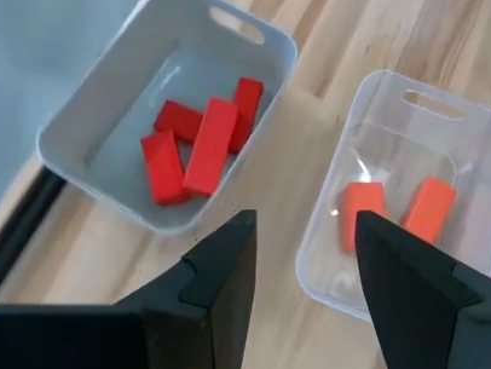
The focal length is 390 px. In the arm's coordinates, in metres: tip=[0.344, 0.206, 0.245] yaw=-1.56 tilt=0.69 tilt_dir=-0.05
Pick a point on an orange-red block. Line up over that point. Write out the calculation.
Orange-red block: pixel (217, 128)
Going straight down, the gripper lands at: (276, 279)
Offset right in the picture: about -0.055 m
Offset up in the picture: about 0.127 m
Picture right, in the arm's axes = (cos(yaw), sin(yaw)) = (cos(-1.56), sin(-1.56)) = (0.011, -1.000)
Picture up, in the arm's axes = (-sin(yaw), cos(yaw)) = (1.000, 0.011)
Move = offset right * picture right + offset up * picture up = -0.055 * (0.011, -1.000) + 0.127 * (1.000, 0.011) = (0.126, 0.056) m
New position = tip + move = (0.344, 0.206) + (0.126, 0.056) = (0.470, 0.262) m
Distance to move = sqrt(0.126^2 + 0.056^2) = 0.138 m
Already lined up (within 0.02 m)? 0.138 >= 0.02, so no
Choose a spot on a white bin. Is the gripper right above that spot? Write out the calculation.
White bin: pixel (179, 57)
Going straight down, the gripper lands at: (276, 279)
Offset right in the picture: about -0.101 m
Offset up in the picture: about 0.218 m
Picture right, in the arm's axes = (cos(yaw), sin(yaw)) = (cos(-1.56), sin(-1.56)) = (0.011, -1.000)
Picture up, in the arm's axes = (-sin(yaw), cos(yaw)) = (1.000, 0.011)
Move = offset right * picture right + offset up * picture up = -0.101 * (0.011, -1.000) + 0.218 * (1.000, 0.011) = (0.217, 0.103) m
New position = tip + move = (0.344, 0.206) + (0.217, 0.103) = (0.561, 0.309) m
Distance to move = sqrt(0.217^2 + 0.103^2) = 0.240 m
Lined up (within 0.02 m)? 0.240 >= 0.02, so no
